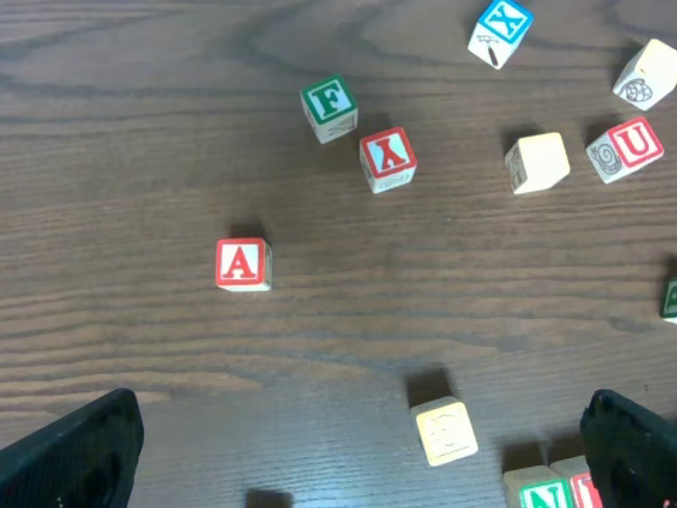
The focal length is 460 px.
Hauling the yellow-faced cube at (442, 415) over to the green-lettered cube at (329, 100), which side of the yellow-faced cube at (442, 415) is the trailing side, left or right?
Right.
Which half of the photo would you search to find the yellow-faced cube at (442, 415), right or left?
Right.
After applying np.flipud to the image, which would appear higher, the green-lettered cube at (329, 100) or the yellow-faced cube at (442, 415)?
The yellow-faced cube.
